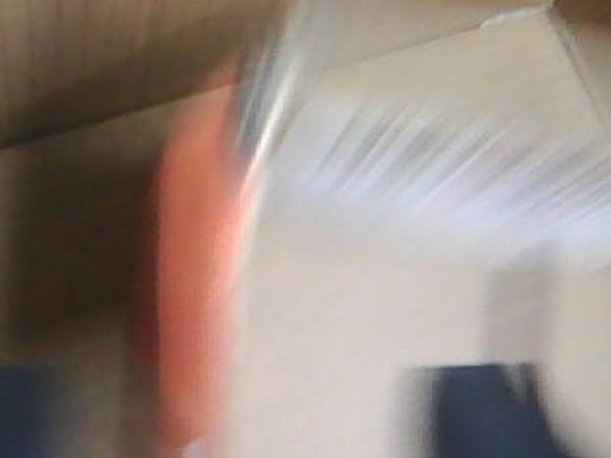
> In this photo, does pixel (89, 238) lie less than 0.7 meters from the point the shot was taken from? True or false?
True.
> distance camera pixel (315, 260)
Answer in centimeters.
The depth is 32.2 centimeters.
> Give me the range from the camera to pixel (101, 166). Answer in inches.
Around 13.2 inches.
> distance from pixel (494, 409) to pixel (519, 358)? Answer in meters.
~0.238 meters
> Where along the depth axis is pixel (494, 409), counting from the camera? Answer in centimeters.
Depth: 9.5 centimeters.
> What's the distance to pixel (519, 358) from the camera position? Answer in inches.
About 12.8 inches from the camera.
